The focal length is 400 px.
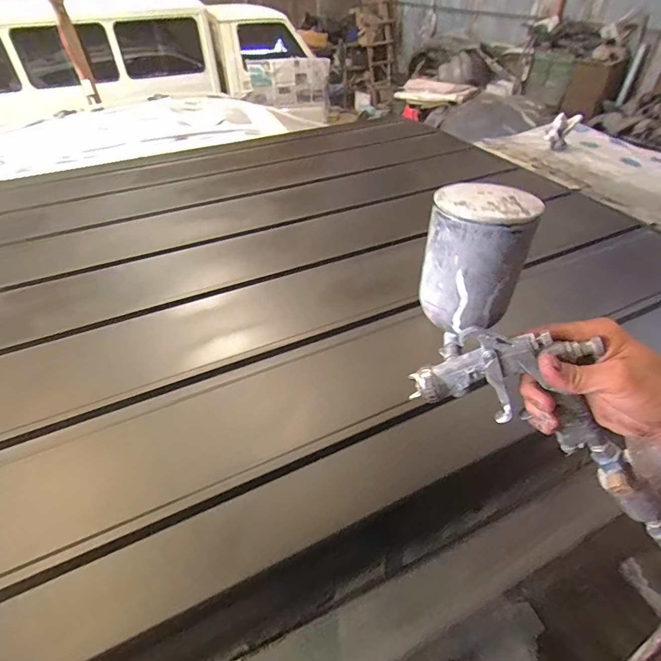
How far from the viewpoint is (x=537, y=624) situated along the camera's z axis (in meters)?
2.010

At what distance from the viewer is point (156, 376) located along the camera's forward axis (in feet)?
3.152

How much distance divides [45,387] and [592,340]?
967mm

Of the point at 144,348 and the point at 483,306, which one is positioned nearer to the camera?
the point at 483,306

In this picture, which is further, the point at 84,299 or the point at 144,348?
the point at 84,299

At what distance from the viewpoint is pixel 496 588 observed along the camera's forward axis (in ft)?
5.016

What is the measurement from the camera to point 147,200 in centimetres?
149.8

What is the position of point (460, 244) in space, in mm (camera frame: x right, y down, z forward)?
(95, -62, 293)

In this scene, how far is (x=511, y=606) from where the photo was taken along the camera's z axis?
6.816 ft

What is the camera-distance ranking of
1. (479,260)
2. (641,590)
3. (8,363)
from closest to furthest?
(479,260), (8,363), (641,590)

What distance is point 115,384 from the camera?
0.915 meters

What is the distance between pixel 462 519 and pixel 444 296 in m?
0.563

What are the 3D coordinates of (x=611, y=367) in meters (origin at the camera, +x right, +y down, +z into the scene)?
(0.197, 0.026, 0.283)

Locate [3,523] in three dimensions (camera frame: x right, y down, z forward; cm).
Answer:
(-62.3, 36.7, 76.7)

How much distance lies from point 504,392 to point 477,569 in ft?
5.111

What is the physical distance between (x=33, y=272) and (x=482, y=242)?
4.178 ft

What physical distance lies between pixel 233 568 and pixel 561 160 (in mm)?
2008

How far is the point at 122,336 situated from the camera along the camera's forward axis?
0.930m

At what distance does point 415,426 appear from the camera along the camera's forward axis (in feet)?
2.206

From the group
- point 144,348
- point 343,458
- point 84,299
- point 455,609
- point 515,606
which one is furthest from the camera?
point 515,606

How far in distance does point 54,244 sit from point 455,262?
122.8cm

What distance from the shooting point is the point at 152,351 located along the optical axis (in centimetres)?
96.3
